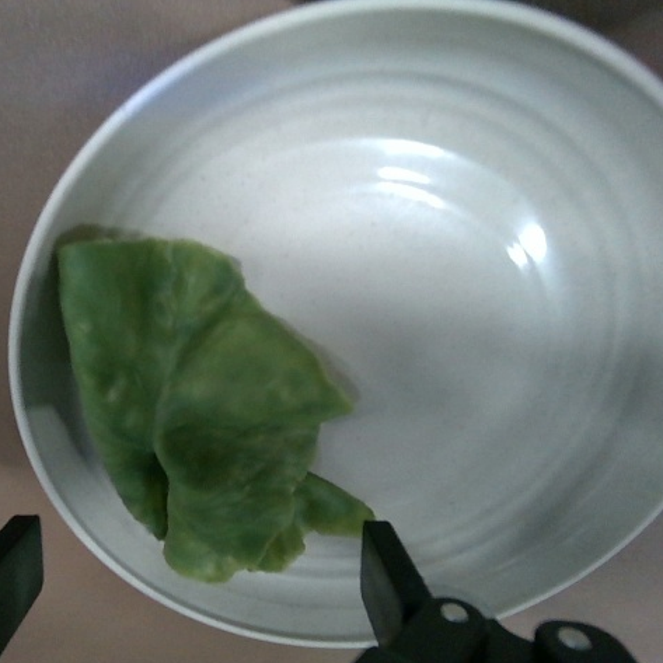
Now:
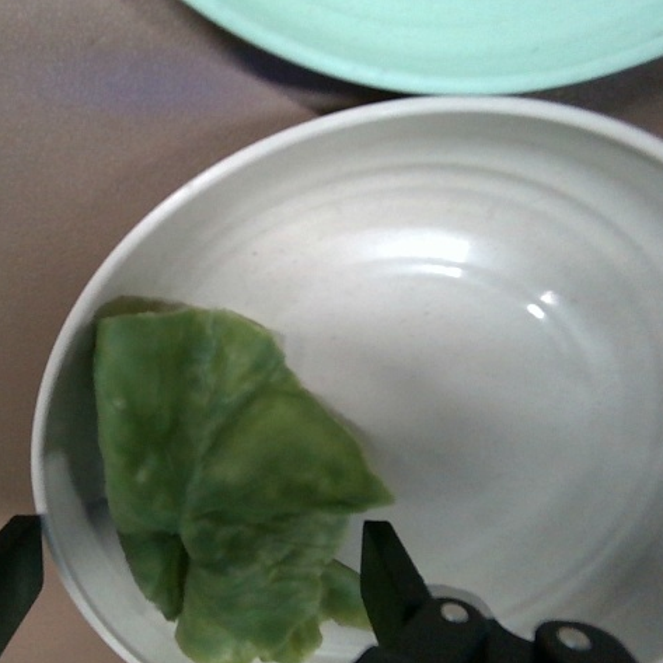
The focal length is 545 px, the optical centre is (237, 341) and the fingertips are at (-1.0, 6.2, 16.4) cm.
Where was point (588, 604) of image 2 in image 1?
[556, 497]
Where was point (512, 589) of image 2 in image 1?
[482, 492]
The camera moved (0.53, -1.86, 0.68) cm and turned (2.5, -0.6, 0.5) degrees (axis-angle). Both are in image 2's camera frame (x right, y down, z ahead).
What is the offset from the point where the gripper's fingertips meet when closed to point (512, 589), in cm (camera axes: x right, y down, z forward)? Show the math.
Same point in image 1: (482, 492)
Lens distortion: small
Without the rotation = (482, 492) rotated by (-2.5, 0.6, -0.5) degrees = (494, 517)
Parallax in y = 517 - 589 = -72 px
Pixels from centre = 517 - 341 = 176 px
Depth = (focal length × move down - pixels from centre × move ahead) / parallax = (545 × (-1.86) - 176 × 0.68) / (-72) = (-1013.7 - 119.68) / (-72) = -1133.38 / (-72) = 15.7 cm
Right of the camera = (x - centre x) × depth / focal length = (512 - 237) × 15.7 / 545 = 7.9 cm
Down from the camera = (y - centre y) × depth / focal length = (589 - 341) × 15.7 / 545 = 7.1 cm
From the fingertips = (right, down, depth) - fingertips = (7.9, 7.1, 15.7) - (-1.0, 6.2, 16.4) = (8.9, 0.9, -0.7) cm
Would the fingertips close on that exact spot? no
